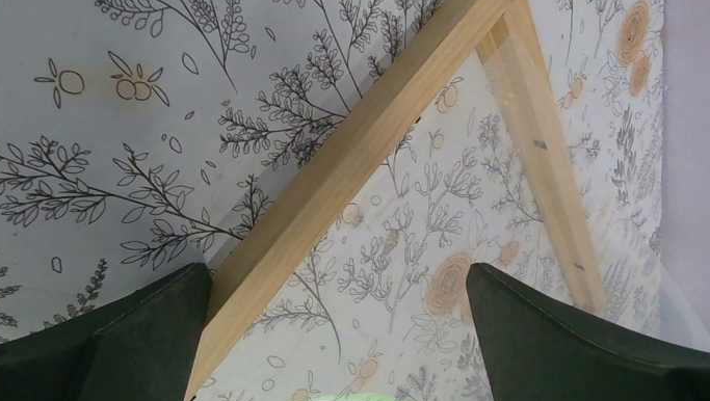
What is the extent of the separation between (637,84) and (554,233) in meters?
0.123

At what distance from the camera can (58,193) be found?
116 mm

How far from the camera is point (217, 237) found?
150mm

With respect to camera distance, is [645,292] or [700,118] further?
[645,292]

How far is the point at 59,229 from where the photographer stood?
0.389ft

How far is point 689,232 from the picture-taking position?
47.2 centimetres

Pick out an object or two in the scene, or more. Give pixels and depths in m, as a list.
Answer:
- wooden frame bar (361, 139): 0.160 m

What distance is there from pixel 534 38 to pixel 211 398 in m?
0.211

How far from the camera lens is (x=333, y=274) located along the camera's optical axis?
0.190m

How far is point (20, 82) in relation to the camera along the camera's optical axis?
0.340ft

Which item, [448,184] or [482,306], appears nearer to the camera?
[482,306]

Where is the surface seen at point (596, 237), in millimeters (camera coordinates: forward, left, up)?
(372, -200, -31)

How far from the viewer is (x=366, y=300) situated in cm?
21.0

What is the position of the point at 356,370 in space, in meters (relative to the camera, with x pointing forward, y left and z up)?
(0.224, 0.000, -0.086)

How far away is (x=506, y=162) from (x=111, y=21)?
20.0cm

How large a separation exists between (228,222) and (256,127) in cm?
3.4

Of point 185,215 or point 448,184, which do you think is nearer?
point 185,215

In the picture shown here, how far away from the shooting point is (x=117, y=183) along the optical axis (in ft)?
0.408
